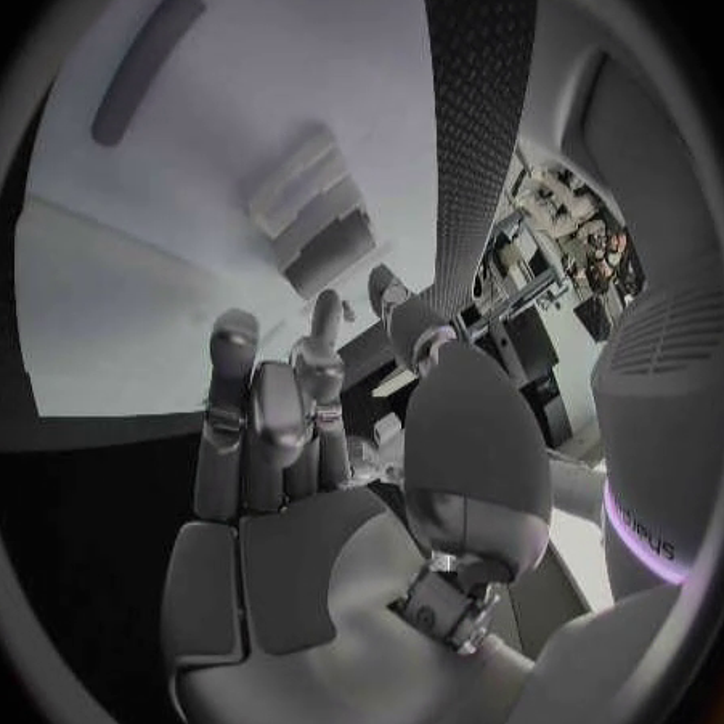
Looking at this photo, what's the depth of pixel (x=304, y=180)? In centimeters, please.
The camera is 10.5 cm from pixel (x=304, y=180).
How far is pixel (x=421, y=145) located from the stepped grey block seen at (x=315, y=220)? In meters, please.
0.087 m
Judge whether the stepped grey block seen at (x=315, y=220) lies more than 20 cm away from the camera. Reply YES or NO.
NO.
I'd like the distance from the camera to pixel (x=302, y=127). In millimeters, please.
I'd say 80 mm.
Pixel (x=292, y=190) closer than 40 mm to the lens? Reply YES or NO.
NO.
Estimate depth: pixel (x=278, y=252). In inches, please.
5.3 in or so.
